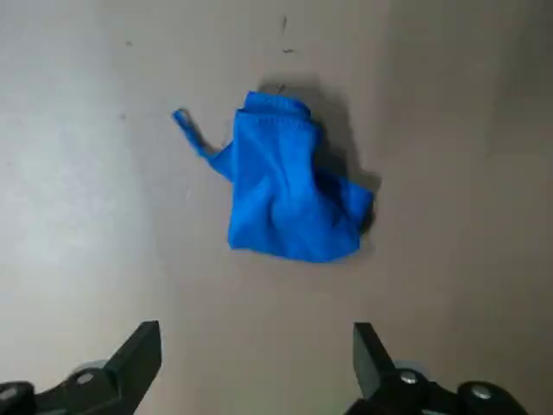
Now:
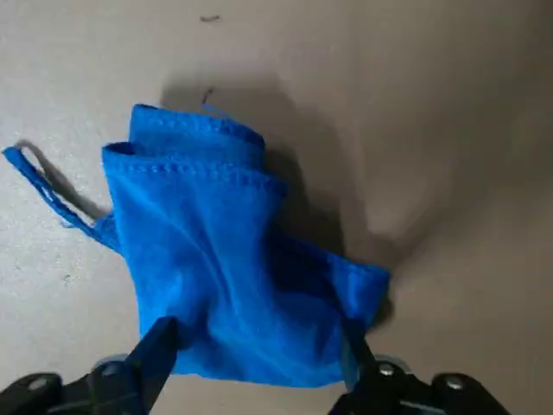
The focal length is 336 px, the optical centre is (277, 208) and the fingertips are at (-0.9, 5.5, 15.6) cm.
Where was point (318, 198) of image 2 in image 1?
[335, 150]
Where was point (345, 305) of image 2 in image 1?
[348, 211]
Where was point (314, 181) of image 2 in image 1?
[333, 141]
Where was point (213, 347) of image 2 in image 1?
[273, 230]
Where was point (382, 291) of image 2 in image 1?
[368, 203]
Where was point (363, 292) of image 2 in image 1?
[358, 202]
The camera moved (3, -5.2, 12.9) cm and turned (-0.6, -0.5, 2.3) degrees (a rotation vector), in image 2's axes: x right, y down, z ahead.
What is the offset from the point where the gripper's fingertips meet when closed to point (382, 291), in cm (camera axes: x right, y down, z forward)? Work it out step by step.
In image 1: (368, 203)
Lens distortion: small
Without the rotation = (368, 203) rotated by (0.6, 0.5, -2.3) degrees = (371, 196)
Shift in y = 196 - 291 = -95 px
Pixels from centre = 196 - 208 = -12 px
Depth = (focal length * move down - pixels from centre * move ahead) / shift = (336 * (-5.2) - (-12) * 12.9) / (-95) = (-1747.2 - (-154.8)) / (-95) = -1592.4 / (-95) = 16.8 cm
Right of the camera = (x - centre x) * depth / focal length = (382 - 277) * 16.8 / 336 = 5.2 cm
Down from the camera = (y - centre y) * depth / focal length = (291 - 208) * 16.8 / 336 = 4.2 cm
From the fingertips = (right, down, depth) - fingertips = (5.2, 4.2, 16.8) - (-0.9, 5.5, 15.6) = (6.1, -1.3, 1.2) cm
Between the fingers? no
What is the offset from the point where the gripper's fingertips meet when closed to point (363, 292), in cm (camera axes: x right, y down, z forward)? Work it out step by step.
In image 1: (358, 202)
Lens distortion: small
Without the rotation = (358, 202) rotated by (0.6, 0.5, -2.3) degrees = (361, 195)
Shift in y = 195 - 292 = -97 px
Pixels from centre = 195 - 208 = -13 px
Depth = (focal length * move down - pixels from centre * move ahead) / shift = (336 * (-5.2) - (-13) * 12.9) / (-97) = (-1747.2 - (-167.7)) / (-97) = -1579.5 / (-97) = 16.3 cm
Right of the camera = (x - centre x) * depth / focal length = (363 - 277) * 16.3 / 336 = 4.2 cm
Down from the camera = (y - centre y) * depth / focal length = (292 - 208) * 16.3 / 336 = 4.1 cm
From the fingertips = (right, down, depth) - fingertips = (4.2, 4.1, 16.3) - (-0.9, 5.5, 15.6) = (5.1, -1.4, 0.7) cm
Between the fingers? no
